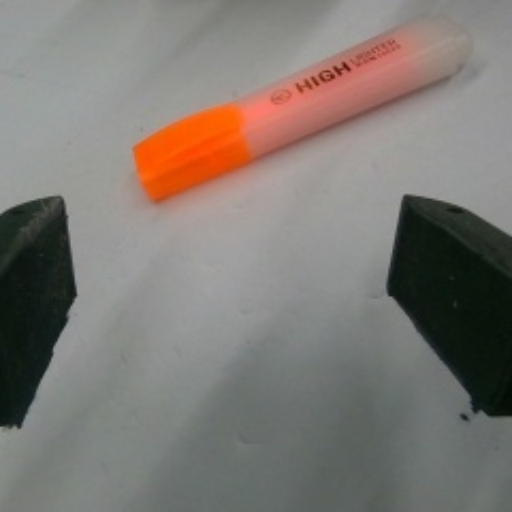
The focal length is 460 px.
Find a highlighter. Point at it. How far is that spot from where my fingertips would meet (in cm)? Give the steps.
Where the fingertips would meet: at (229, 236), depth: about 10.8 cm
Highlighter: at (417, 54), depth: about 15.3 cm
Forward = object depth - fingertip depth = 15.3 - 10.8 = 4.5 cm
Right of the fingertips: about 6.4 cm
Down from the fingertips: about -6.3 cm
Distance = sqrt(forward^2 + right^2 + down^2) = sqrt(4.5^2 + 6.4^2 + (-6.3)^2) = 10.0 cm
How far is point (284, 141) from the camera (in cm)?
16.3
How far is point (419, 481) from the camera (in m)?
0.099
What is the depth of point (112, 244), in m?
0.167
